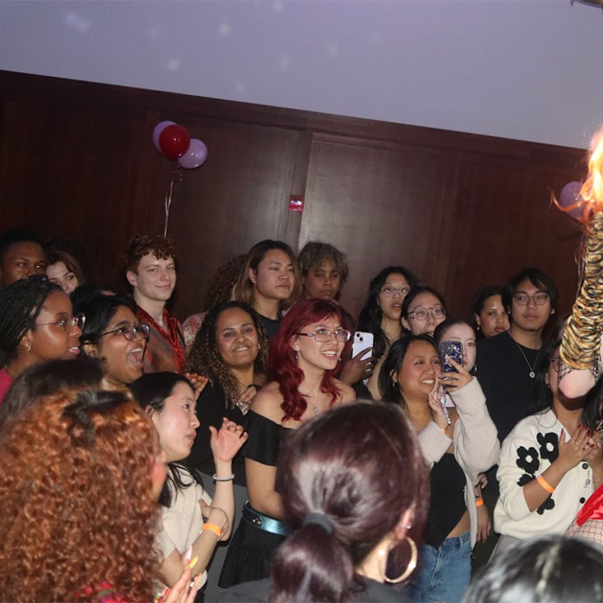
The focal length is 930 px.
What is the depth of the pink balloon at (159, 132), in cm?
669.5
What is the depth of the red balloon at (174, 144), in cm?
665.2
